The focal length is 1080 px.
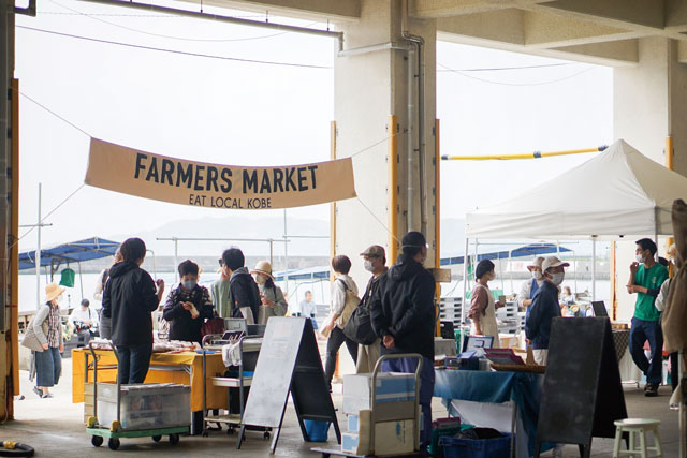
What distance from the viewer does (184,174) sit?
10977mm

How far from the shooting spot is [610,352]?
7.50 metres

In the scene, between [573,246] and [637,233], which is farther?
[573,246]

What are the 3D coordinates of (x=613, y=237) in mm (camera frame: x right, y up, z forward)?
(3759, -120, 15031)

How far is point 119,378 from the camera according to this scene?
901 cm

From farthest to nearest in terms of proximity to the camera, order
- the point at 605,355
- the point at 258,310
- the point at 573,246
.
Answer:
the point at 573,246, the point at 258,310, the point at 605,355

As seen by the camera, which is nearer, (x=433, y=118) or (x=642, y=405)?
(x=642, y=405)

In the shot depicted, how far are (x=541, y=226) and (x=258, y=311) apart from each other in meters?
3.30

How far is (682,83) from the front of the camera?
650 inches

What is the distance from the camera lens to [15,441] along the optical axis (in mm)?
9109

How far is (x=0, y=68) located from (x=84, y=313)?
1352 cm

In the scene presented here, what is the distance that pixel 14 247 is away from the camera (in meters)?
10.4

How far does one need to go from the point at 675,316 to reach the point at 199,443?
4.20 meters

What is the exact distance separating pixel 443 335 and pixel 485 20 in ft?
14.9

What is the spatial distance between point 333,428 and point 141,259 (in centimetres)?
237

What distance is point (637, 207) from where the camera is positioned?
11273 mm

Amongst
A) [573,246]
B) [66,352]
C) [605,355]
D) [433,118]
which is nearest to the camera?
[605,355]

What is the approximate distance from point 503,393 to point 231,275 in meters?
4.24

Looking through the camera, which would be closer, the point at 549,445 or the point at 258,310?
the point at 549,445

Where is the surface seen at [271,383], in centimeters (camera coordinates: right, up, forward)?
(-58, -123, 858)

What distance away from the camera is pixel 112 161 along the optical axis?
10398 millimetres

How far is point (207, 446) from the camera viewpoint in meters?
8.91

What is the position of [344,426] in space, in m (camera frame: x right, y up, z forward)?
(0.00, -1.81, 9.90)
